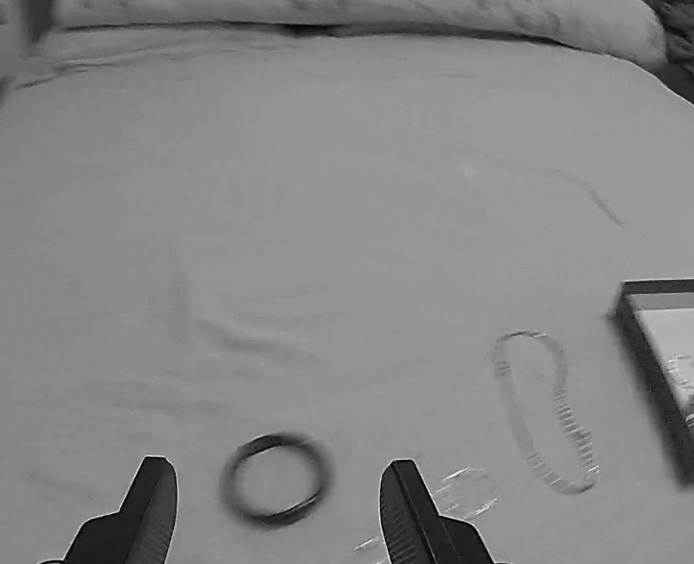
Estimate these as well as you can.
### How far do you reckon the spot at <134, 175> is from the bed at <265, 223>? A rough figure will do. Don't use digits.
ten inches

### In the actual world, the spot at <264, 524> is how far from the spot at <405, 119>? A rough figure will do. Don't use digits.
twenty-eight inches

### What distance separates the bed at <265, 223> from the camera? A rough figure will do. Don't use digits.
twenty-five inches

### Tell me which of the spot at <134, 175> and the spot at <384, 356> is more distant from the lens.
the spot at <134, 175>

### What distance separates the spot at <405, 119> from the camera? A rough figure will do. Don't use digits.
thirty-five inches

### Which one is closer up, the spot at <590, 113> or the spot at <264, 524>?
the spot at <264, 524>

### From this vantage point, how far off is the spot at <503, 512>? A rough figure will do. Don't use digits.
fourteen inches

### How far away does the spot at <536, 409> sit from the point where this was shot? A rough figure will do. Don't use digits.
seventeen inches

